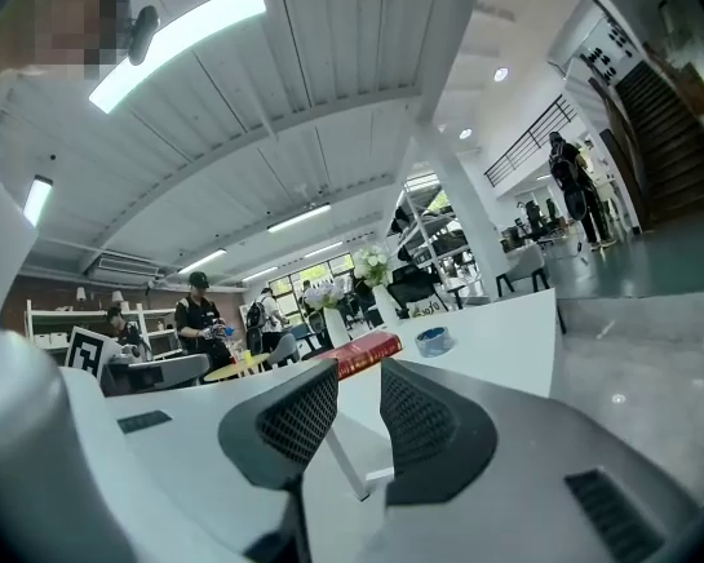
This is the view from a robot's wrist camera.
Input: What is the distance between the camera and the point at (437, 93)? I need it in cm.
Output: Estimated at 144.7 cm.
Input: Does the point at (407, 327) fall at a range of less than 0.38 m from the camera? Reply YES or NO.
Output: NO
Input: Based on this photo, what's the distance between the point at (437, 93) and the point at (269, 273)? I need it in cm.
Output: Approximately 464.6 cm.
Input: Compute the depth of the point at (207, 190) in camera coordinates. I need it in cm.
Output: Roughly 210.7 cm.
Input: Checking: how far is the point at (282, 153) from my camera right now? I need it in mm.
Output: The point at (282, 153) sits about 2029 mm away.
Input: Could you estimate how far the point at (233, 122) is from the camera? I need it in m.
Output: About 1.377 m from the camera.
